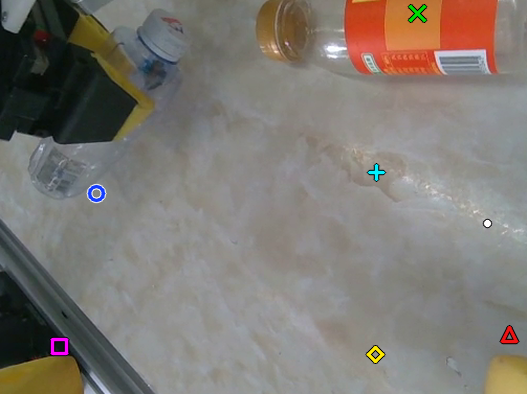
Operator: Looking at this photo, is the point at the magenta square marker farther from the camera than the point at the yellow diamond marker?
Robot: Yes.
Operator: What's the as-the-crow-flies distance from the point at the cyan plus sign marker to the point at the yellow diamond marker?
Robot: About 0.121 metres.
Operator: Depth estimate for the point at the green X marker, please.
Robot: About 0.200 metres.
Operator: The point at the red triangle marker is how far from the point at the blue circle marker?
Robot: About 0.388 metres.
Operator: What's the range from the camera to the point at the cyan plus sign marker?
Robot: About 0.269 metres.
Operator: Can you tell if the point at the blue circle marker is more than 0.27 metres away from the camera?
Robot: Yes.
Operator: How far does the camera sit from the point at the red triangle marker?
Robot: About 0.221 metres.
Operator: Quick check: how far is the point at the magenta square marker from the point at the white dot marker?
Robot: About 0.458 metres.
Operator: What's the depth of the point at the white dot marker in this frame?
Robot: About 0.230 metres.
